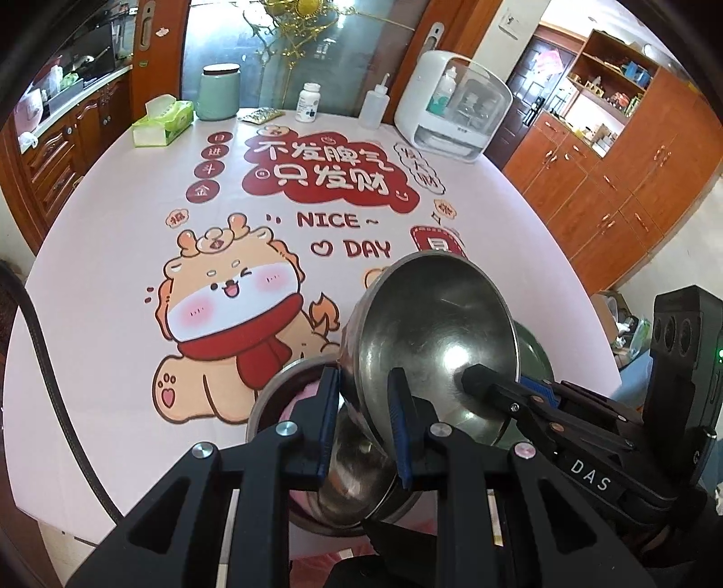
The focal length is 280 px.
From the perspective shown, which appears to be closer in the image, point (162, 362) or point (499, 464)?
point (499, 464)

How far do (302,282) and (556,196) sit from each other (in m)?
2.181

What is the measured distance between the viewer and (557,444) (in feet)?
0.270

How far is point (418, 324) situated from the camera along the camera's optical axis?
157mm

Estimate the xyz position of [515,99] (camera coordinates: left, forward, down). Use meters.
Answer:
(-1.762, 2.110, -2.342)

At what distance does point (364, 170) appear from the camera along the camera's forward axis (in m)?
0.502

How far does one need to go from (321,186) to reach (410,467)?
1.476 feet

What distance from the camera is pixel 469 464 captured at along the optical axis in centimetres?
6.1

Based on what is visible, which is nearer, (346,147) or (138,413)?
(138,413)

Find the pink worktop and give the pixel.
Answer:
(113, 272)

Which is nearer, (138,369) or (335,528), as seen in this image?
(335,528)

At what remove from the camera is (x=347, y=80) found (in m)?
0.587

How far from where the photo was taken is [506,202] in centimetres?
64.9

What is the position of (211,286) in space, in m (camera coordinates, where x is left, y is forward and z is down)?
(0.168, 0.283, -0.023)

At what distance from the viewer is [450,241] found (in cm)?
45.5

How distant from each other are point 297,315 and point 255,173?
282 mm

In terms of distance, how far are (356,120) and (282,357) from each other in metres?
0.699

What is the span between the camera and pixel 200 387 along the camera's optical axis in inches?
8.88

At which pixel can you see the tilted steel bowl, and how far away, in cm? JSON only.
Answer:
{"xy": [438, 326], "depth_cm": 16.0}
